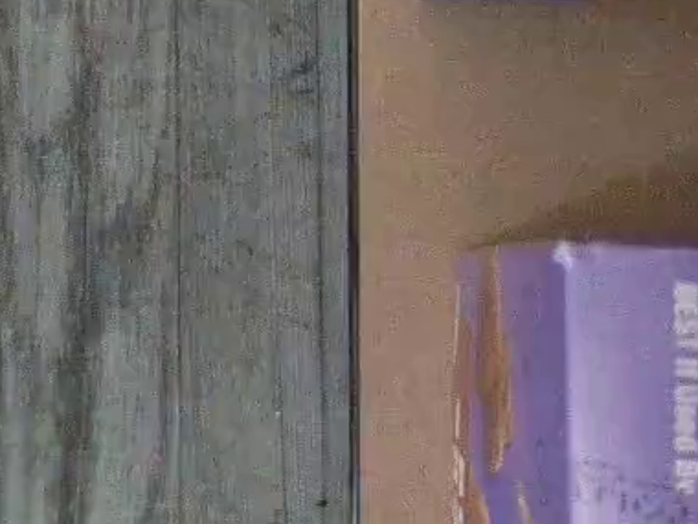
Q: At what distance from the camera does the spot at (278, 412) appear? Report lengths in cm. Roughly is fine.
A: It's roughly 37 centimeters from the lens.
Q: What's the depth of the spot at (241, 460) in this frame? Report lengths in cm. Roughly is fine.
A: It's roughly 37 centimeters from the lens.
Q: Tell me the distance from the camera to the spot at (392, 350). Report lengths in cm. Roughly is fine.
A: 30 centimeters.
